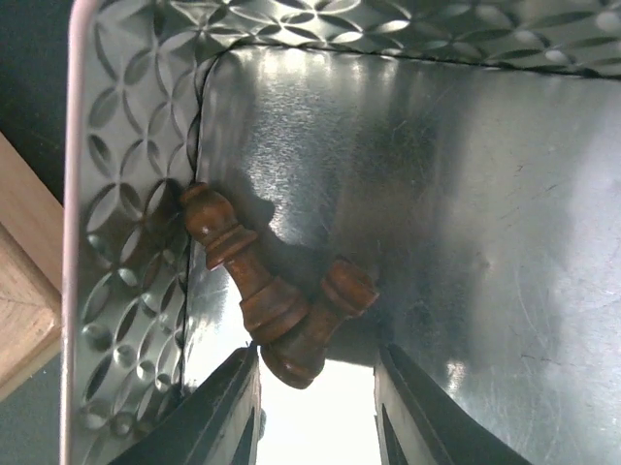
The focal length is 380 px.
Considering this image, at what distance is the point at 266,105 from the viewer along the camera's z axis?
0.097 meters

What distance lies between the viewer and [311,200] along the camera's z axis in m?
0.100

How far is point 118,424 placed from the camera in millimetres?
82

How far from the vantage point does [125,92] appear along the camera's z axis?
0.217 feet

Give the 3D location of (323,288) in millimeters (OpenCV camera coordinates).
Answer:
(4, 14, 97)

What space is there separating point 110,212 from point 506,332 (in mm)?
97

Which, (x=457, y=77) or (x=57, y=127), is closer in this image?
(x=457, y=77)

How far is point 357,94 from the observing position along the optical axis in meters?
0.093

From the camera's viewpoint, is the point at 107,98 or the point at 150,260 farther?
the point at 150,260

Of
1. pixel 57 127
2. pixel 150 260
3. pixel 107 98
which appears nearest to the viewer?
pixel 107 98

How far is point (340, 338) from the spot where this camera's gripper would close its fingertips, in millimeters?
13

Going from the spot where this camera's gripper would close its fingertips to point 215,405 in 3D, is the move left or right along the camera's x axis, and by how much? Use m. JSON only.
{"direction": "left", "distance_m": 0.018}

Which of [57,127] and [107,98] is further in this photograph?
[57,127]

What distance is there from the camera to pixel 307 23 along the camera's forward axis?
0.075 m

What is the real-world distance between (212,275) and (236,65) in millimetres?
57

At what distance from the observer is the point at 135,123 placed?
0.071 meters

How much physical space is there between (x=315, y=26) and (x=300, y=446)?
0.370 feet

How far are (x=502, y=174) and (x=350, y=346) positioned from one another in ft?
0.195

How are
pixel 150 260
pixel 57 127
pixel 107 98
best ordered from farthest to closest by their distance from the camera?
pixel 57 127
pixel 150 260
pixel 107 98

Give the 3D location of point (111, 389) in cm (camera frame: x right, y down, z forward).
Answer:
(-4.0, 3.2, 7.8)

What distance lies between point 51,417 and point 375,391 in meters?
0.113

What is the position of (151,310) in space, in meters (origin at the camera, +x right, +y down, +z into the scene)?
(-0.037, 0.018, 0.091)

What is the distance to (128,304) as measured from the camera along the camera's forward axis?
80 mm

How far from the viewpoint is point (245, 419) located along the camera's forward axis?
0.081 metres

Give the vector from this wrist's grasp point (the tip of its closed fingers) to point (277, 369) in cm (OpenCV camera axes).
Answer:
(-1.0, 0.1, 0.0)

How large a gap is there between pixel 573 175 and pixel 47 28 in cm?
14.5

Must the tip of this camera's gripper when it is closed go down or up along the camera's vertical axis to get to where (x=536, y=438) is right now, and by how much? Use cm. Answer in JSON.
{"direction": "down", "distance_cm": 2.2}
